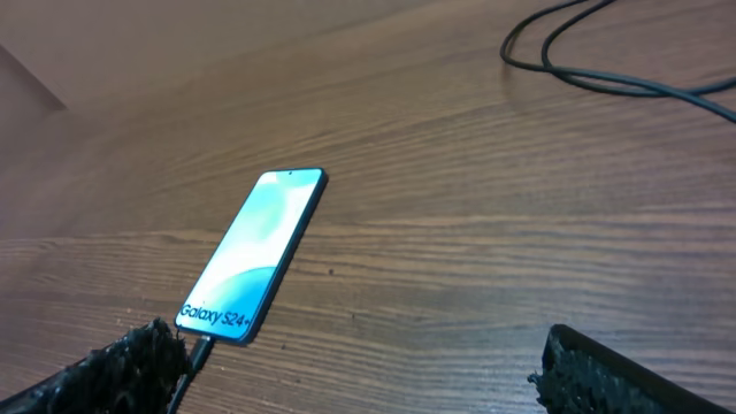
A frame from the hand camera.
Prompt: Is point [191, 176] less than 55 centimeters away from where the picture was taken? Yes or no?
Response: Yes.

Prompt: I'm checking: point [30, 93] further than 60 centimeters from the camera? Yes or no?
Response: Yes.

Prompt: Is it point [516, 224] or point [432, 146] that's farther from the camera?
Response: point [432, 146]

Prompt: Does point [616, 327] lie farther from the camera than point [424, 40]? Yes or no?
Response: No.

Prompt: Quick one: depth of point [590, 240] in cm? Leave out the unit.
Response: 21.2

Prompt: dist point [424, 40] to point [432, 146] in cm? Leave out the unit.
Response: 19.3

